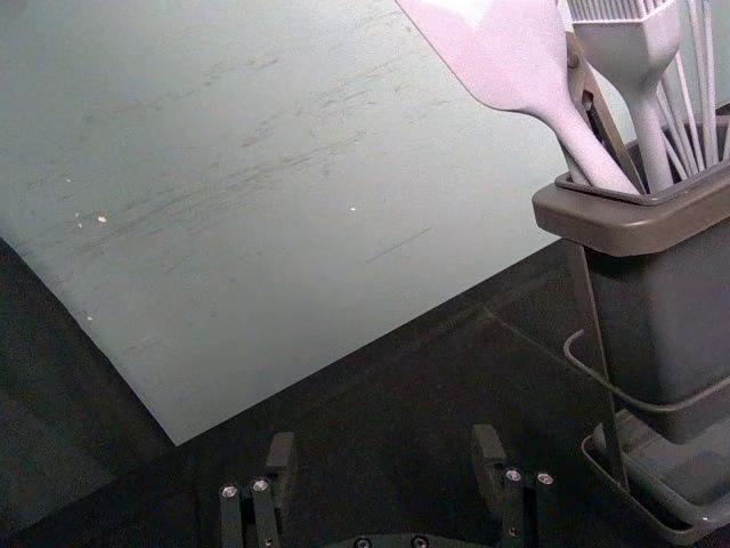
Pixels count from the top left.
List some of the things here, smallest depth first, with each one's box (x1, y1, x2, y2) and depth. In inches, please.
pink spatula: [397, 0, 638, 194], 7.9 in
tongs: [563, 32, 647, 194], 8.6 in
dark gray utensil holder: [533, 162, 730, 443], 8.8 in

